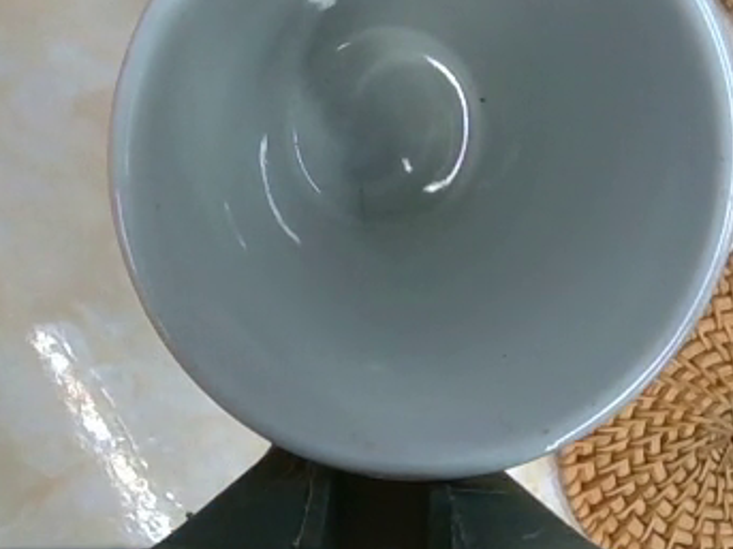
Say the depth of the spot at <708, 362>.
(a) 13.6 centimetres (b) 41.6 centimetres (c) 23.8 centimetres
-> c
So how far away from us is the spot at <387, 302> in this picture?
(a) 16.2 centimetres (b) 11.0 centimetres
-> b
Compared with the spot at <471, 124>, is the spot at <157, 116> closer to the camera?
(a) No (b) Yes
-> b
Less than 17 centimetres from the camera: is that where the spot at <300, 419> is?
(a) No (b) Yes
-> b
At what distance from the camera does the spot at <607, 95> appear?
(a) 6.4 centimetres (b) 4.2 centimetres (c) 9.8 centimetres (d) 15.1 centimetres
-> c
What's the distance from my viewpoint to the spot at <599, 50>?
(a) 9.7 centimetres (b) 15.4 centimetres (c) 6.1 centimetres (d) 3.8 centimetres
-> a
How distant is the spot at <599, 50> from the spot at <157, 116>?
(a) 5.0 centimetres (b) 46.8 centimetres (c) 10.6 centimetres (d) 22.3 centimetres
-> a
